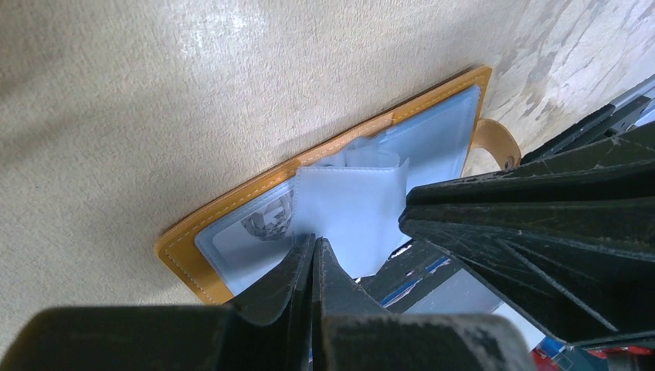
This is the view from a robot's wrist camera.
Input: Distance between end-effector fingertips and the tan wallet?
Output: around 58 mm
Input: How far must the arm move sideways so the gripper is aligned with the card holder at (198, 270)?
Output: left by 41 mm
